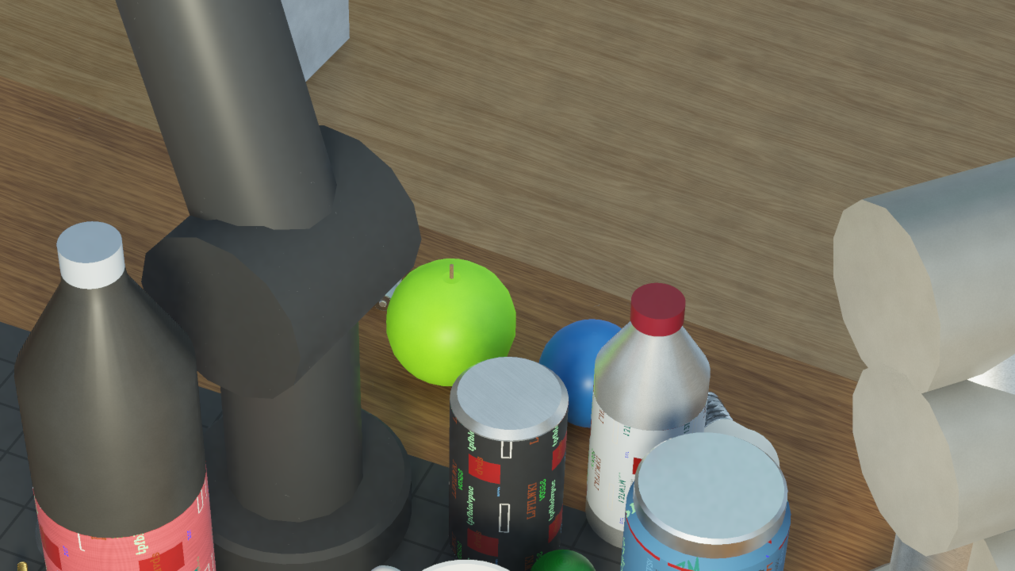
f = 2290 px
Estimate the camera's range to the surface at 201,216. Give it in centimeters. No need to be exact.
118
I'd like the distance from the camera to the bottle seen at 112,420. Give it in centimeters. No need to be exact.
109
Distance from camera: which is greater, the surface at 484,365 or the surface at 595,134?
surface at 595,134
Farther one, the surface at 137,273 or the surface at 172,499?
surface at 137,273
